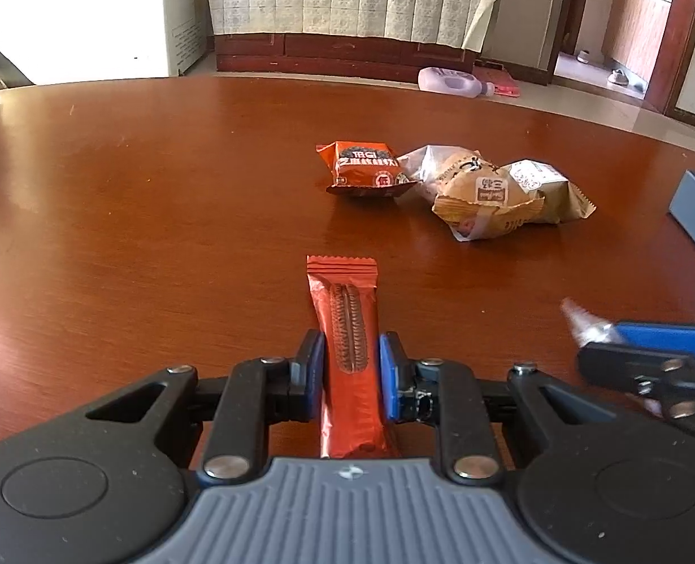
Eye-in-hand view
### Depth to the spot at pixel <287, 43>, please. Round it.
65 in

### What's the range from the camera to the spot at pixel <21, 315>? Round it.
7 in

### Find the distance between the spot at pixel <463, 139> and the spot at pixel <139, 145>. Round it.
11 in

### what depth is the spot at pixel <295, 134> at
Round it.
13 in

### Which lies at a shorter distance from the camera: the spot at pixel <366, 241> or the spot at pixel <463, 139>?
the spot at pixel <366, 241>

### Estimate how far from the lens the spot at pixel <363, 429> is. Round it.
5 in

